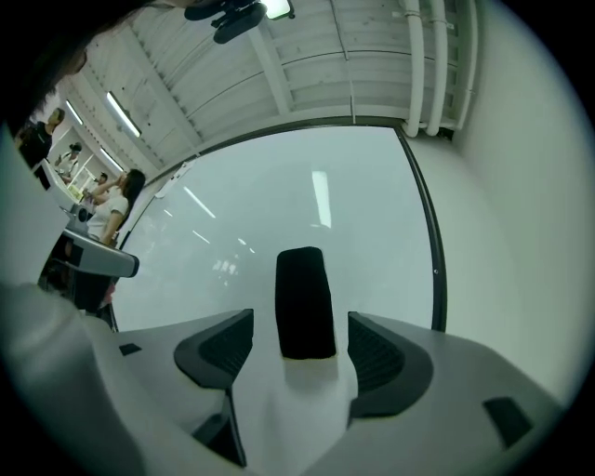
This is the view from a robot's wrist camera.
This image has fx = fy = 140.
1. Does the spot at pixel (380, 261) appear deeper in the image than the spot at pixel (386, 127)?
no
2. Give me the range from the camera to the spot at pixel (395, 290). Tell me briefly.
Approximately 13.6 cm.
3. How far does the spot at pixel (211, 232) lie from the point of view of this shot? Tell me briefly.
Depth: 26.2 cm.
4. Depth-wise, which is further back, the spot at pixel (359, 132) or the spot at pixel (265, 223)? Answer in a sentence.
The spot at pixel (359, 132) is deeper.
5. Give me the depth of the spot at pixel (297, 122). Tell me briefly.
Around 131.4 cm.
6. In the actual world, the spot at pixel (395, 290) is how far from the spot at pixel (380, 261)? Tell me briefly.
Looks like 3.9 cm.
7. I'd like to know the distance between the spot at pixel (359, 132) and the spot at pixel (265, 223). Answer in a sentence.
It comes to 39.4 cm.
